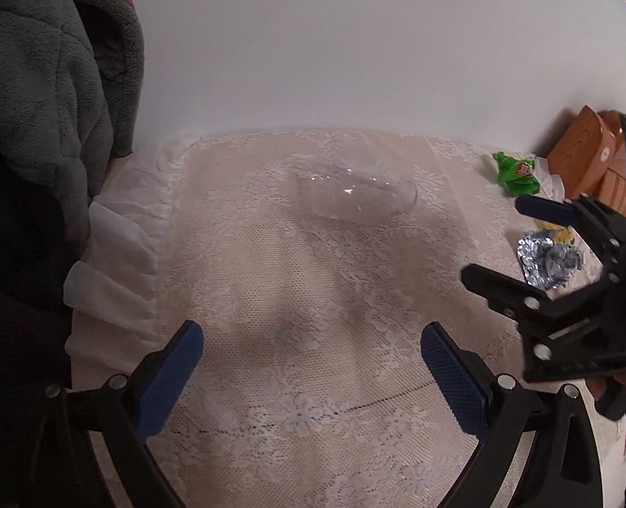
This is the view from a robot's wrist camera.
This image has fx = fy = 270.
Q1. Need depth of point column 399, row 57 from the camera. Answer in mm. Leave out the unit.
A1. 239

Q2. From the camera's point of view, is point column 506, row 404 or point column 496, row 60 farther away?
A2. point column 496, row 60

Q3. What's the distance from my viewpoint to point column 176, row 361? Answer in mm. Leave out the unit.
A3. 85

